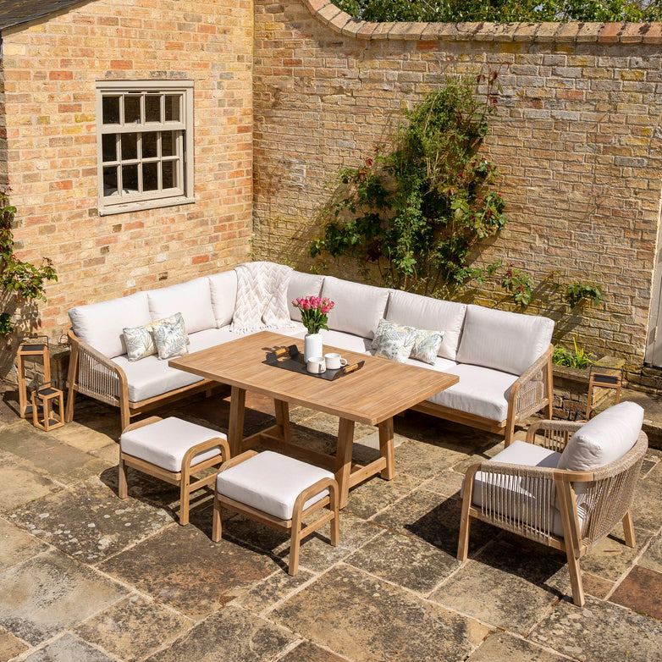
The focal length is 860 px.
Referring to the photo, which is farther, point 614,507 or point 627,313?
point 627,313

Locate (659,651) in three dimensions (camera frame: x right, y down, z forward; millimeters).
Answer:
(1650, 1608, 4305)

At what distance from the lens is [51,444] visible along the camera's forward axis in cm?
672

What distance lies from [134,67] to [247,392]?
3.27m

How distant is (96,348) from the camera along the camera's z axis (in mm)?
6996

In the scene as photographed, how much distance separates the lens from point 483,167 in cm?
805

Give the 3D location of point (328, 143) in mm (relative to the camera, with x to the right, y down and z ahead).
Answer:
(-22, -1976, 9039)

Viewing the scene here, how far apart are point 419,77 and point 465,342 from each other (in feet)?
9.10

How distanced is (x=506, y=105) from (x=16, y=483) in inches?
208

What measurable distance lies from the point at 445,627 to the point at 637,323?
4.11 m

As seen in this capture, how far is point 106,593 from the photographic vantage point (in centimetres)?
475

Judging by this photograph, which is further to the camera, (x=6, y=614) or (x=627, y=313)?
(x=627, y=313)

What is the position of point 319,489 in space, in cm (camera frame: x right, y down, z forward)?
(-7, 92, 498)

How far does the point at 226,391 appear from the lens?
26.1ft

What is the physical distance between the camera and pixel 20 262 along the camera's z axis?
7.48 metres

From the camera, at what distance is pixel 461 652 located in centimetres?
429

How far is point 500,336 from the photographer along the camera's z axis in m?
7.04

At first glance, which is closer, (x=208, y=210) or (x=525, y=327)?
(x=525, y=327)

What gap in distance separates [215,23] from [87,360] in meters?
4.01

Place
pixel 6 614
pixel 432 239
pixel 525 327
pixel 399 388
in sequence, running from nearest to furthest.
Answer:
pixel 6 614 → pixel 399 388 → pixel 525 327 → pixel 432 239

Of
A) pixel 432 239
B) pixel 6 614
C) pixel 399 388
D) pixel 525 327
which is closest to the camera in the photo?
pixel 6 614

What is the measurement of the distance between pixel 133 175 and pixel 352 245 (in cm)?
234

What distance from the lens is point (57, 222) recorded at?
7.77 metres
